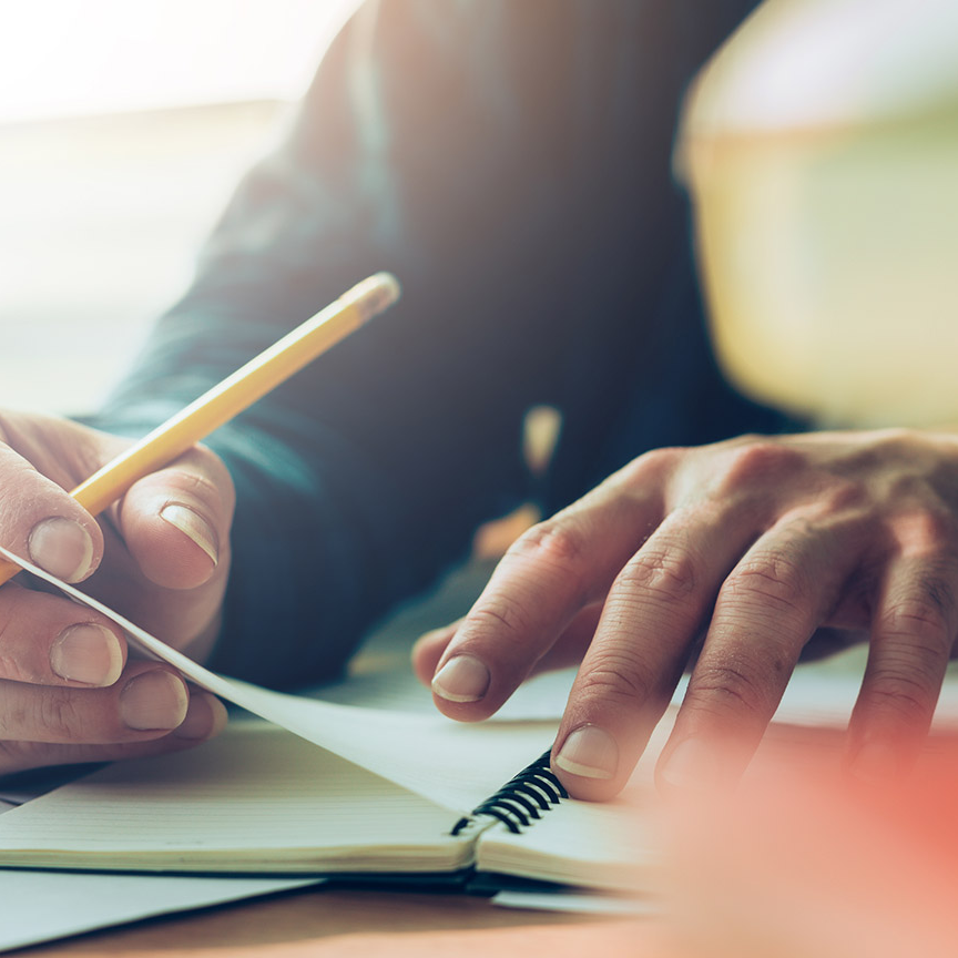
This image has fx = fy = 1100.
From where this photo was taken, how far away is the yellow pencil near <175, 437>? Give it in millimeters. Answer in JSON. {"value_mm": 318}
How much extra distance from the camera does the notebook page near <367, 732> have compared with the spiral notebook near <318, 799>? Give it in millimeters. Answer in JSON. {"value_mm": 40}
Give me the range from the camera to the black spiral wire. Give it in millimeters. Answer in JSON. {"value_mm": 242}
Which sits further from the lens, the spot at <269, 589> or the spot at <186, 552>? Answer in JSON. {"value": "spot at <269, 589>"}
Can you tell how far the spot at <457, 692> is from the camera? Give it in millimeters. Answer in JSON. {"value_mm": 273}
